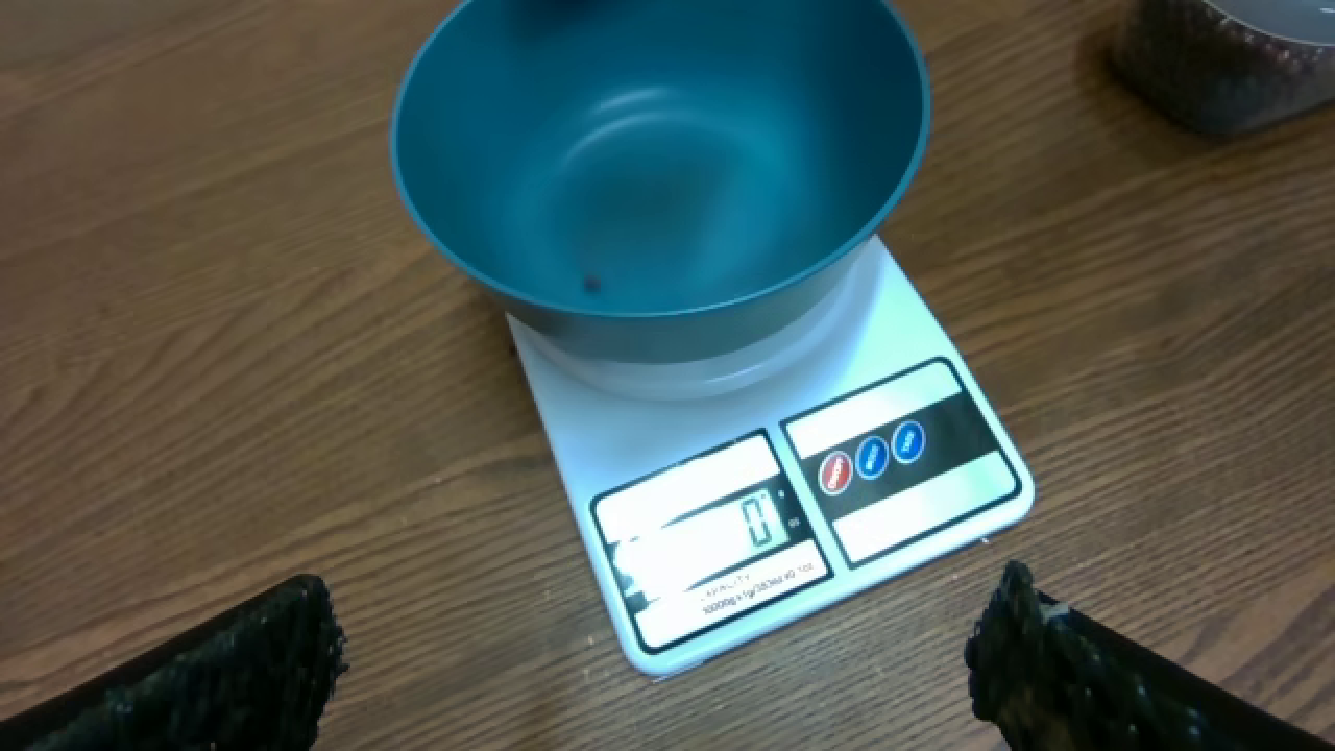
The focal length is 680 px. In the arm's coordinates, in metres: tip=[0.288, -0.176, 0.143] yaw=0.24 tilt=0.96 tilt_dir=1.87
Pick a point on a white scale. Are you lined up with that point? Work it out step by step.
White scale: at (902, 313)
Where the gripper would land, going straight down: (699, 691)
Error right in the image ≈ 0.079 m
Error up in the image ≈ 0.130 m
Image right, in the arm's axes = (cos(yaw), sin(yaw)) = (cos(0.24), sin(0.24)) = (0.971, 0.238)
Image up, in the arm's axes = (-sin(yaw), cos(yaw)) = (-0.238, 0.971)
Move = error right * image right + error up * image up = 0.079 * (0.971, 0.238) + 0.130 * (-0.238, 0.971) = (0.046, 0.145) m
New position = tip + move = (0.288, -0.176) + (0.046, 0.145) = (0.334, -0.031) m
Length of the move = sqrt(0.046^2 + 0.145^2) = 0.152 m
Lined up (within 0.02 m)? 0.152 >= 0.02, so no
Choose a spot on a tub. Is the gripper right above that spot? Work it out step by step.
Tub: at (1231, 65)
Where the gripper would land, going straight down: (699, 691)
Error right in the image ≈ 0.222 m
Error up in the image ≈ 0.230 m
Image right, in the arm's axes = (cos(yaw), sin(yaw)) = (cos(0.24), sin(0.24)) = (0.971, 0.238)
Image up, in the arm's axes = (-sin(yaw), cos(yaw)) = (-0.238, 0.971)
Move = error right * image right + error up * image up = 0.222 * (0.971, 0.238) + 0.230 * (-0.238, 0.971) = (0.161, 0.276) m
New position = tip + move = (0.288, -0.176) + (0.161, 0.276) = (0.449, 0.100) m
Length of the move = sqrt(0.161^2 + 0.276^2) = 0.320 m
Lined up (within 0.02 m)? 0.320 >= 0.02, so no
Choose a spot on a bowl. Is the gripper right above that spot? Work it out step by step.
Bowl: at (658, 167)
Where the gripper would land, going straight down: (699, 691)
Error right in the image ≈ -0.014 m
Error up in the image ≈ 0.196 m
Image right, in the arm's axes = (cos(yaw), sin(yaw)) = (cos(0.24), sin(0.24)) = (0.971, 0.238)
Image up, in the arm's axes = (-sin(yaw), cos(yaw)) = (-0.238, 0.971)
Move = error right * image right + error up * image up = -0.014 * (0.971, 0.238) + 0.196 * (-0.238, 0.971) = (-0.060, 0.187) m
New position = tip + move = (0.288, -0.176) + (-0.060, 0.187) = (0.228, 0.011) m
Length of the move = sqrt((-0.060)^2 + 0.187^2) = 0.196 m
Lined up (within 0.02 m)? 0.196 >= 0.02, so no
